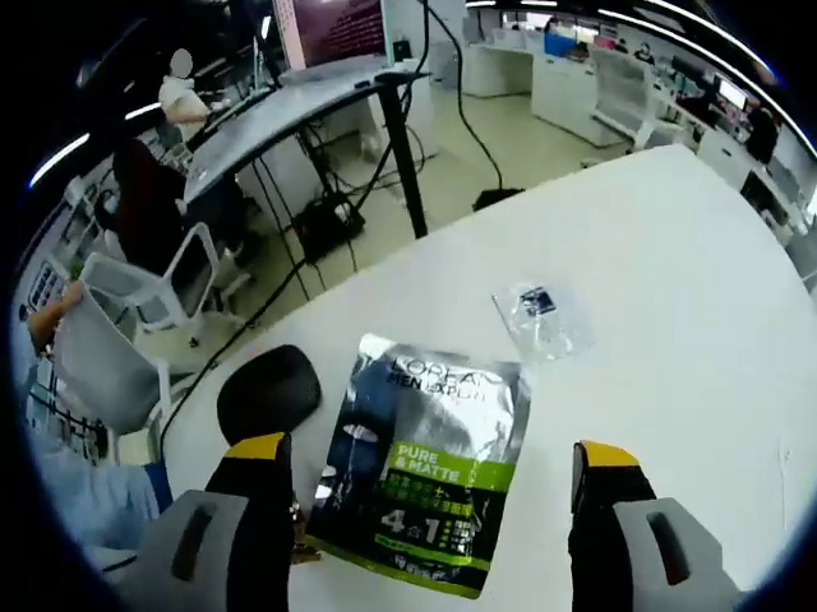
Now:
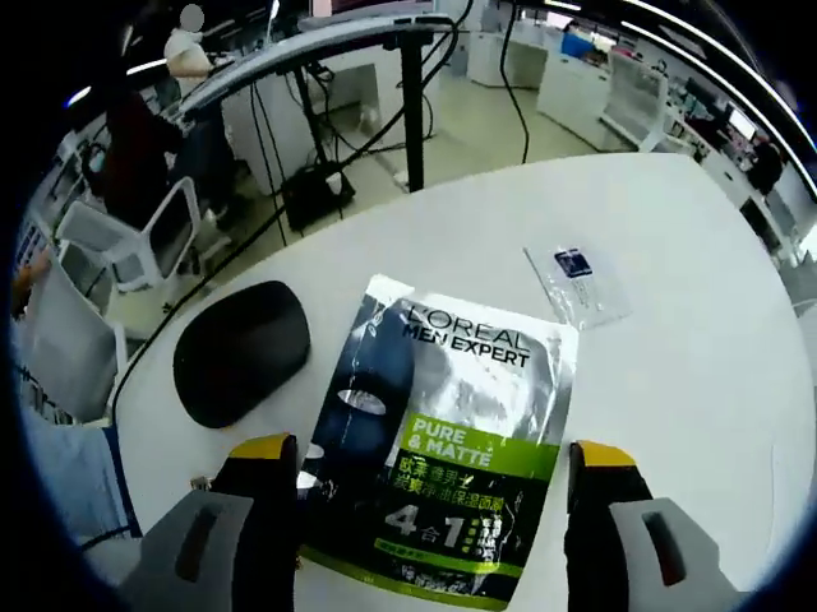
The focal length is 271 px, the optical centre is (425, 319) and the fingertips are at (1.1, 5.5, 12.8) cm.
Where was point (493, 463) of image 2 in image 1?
[460, 479]
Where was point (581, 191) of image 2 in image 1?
[554, 221]
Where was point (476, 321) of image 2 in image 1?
[446, 367]
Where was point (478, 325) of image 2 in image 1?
[447, 370]
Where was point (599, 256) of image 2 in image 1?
[564, 291]
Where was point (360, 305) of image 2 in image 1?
[356, 359]
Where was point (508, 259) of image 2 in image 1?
[476, 306]
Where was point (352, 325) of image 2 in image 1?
[351, 376]
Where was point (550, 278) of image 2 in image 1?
[515, 319]
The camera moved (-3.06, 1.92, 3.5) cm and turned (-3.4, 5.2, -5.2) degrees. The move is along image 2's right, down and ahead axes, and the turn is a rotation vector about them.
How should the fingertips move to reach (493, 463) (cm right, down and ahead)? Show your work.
In image 1: (460, 479)
Lens distortion: large, but it mostly cancels out here
With the camera's turn undone = (460, 479) rotated by (3.4, -5.2, 5.2) degrees = (421, 459)
Disparity in x = 421 − 493 = -72 px
Pixels from centre = 421 − 425 = -4 px
Depth = (focal length × move right − pixels from centre × move ahead) / disparity = (271 × (-3.06) − (-4) × 3.5) / (-72) = (-829.26 − (-14)) / (-72) = -815.26 / (-72) = 11.3 cm
Right of the camera ≈ 3.2 cm
Down from the camera ≈ 6.8 cm
Offset = (right, down, depth) − fingertips = (3.2, 6.8, 11.3) − (1.1, 5.5, 12.8) = (2.1, 1.3, -1.5) cm
Would closing now pinch that exact spot? maybe
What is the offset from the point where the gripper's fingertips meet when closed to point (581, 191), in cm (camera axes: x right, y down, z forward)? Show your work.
In image 1: (554, 221)
Lens distortion: too large to triangulate
Depth by eye ≈ 19.3 cm
Right of the camera ≈ 13.9 cm
Down from the camera ≈ -11.5 cm
Offset = (right, down, depth) − fingertips = (13.9, -11.5, 19.3) − (1.1, 5.5, 12.8) = (12.8, -17.0, 6.5) cm
Would closing now pinch that exact spot? no
